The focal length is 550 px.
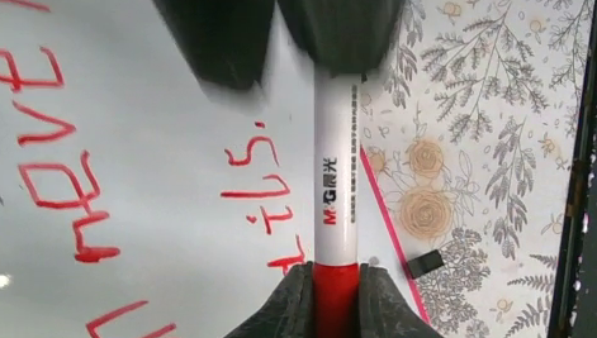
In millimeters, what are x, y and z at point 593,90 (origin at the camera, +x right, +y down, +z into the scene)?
(235, -63, 417)

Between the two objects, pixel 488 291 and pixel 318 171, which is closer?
pixel 318 171

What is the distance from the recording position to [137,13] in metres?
0.297

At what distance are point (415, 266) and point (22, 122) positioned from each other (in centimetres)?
24.6

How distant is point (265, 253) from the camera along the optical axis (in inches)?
11.75

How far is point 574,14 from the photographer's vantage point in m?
0.425

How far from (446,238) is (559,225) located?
90 millimetres

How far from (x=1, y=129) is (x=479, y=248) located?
318mm

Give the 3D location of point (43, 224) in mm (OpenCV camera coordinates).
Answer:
(-102, 23, 228)

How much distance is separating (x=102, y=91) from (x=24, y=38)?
37 millimetres

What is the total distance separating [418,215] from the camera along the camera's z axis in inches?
16.02

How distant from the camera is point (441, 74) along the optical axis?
421 mm

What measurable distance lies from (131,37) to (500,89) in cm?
27.4

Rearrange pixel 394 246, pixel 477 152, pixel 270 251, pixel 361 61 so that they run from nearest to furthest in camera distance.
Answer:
pixel 361 61
pixel 270 251
pixel 394 246
pixel 477 152

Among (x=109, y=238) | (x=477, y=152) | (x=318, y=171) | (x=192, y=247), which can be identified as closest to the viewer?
(x=318, y=171)

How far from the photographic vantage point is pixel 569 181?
0.406 m

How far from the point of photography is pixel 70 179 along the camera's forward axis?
0.797 feet

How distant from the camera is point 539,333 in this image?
0.391 meters

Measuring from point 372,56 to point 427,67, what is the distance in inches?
14.07

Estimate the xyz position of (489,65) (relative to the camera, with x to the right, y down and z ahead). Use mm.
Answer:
(150, -81, 421)

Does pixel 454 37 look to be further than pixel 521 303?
Yes

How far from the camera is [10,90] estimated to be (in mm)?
239

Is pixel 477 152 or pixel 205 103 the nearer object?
pixel 205 103
